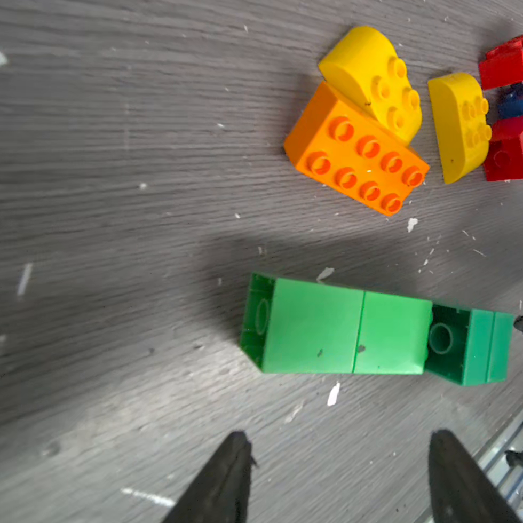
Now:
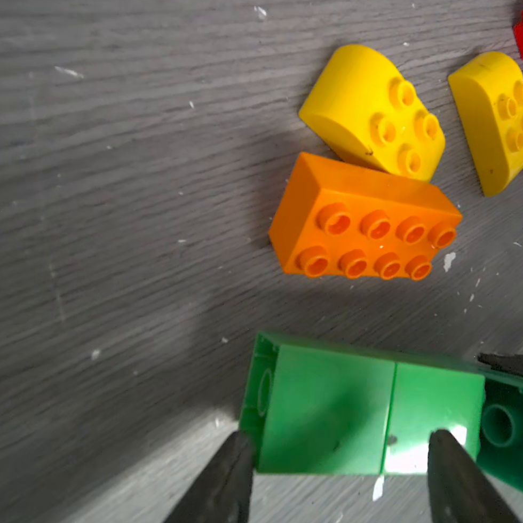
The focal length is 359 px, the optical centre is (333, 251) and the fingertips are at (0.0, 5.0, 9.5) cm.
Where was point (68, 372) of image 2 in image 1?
[121, 192]
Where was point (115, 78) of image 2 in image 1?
out of view
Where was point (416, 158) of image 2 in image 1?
[401, 118]
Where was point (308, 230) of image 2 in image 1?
[320, 134]
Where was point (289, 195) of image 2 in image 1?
[307, 112]
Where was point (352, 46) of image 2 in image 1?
[365, 27]
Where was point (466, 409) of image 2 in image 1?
[417, 326]
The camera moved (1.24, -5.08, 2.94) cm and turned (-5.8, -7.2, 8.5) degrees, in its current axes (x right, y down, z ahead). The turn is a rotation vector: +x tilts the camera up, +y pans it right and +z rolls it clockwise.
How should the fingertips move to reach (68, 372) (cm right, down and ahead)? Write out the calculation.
In image 1: (121, 192)
Lens distortion: small
Corrected for the turn = (121, 192) rotated by (5.8, 7.2, -8.5) degrees = (166, 187)
Parallax in y = 187 - 372 = -185 px
Pixels from centre = 187 - 251 = -64 px
Depth = (focal length · move down - pixels from centre · move ahead) / parallax = (359 · (-5.08) - (-64) · 2.94) / (-185) = (-1823.72 - (-188.16)) / (-185) = -1635.56 / (-185) = 8.8 cm
Right of the camera ≈ -6.5 cm
Down from the camera ≈ 2.8 cm
From the fingertips = (right, down, depth) - fingertips = (-6.5, 2.8, 8.8) - (0.0, 5.0, 9.5) = (-6.5, -2.2, -0.7) cm
Between the fingers? no
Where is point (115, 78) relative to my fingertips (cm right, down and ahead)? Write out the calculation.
In image 1: out of view, so can't triangulate
Depth ≈ 9.7 cm
Right of the camera ≈ -5.9 cm
Down from the camera ≈ -4.4 cm
From the fingertips = (right, down, depth) - fingertips = (-5.9, -4.4, 9.7) - (0.0, 5.0, 9.5) = (-5.9, -9.4, 0.2) cm
Between the fingers? no
